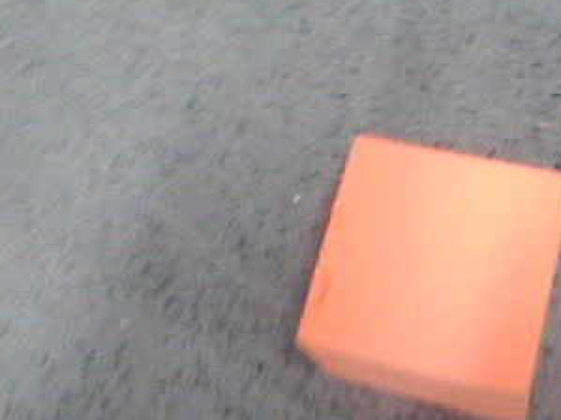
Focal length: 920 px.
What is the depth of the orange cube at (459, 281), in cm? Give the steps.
Physical size: about 6.1 cm
Edges: (320, 251), (548, 300)
Apparent size = sqrt((548 - 320)^2 + (300 - 251)^2) = 233 px
Depth = focal length * physical size / apparent size = 920 * 6.1 / 233 = 24.1 cm
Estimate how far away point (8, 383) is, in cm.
31.9
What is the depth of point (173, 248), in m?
0.326
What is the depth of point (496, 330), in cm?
23.3
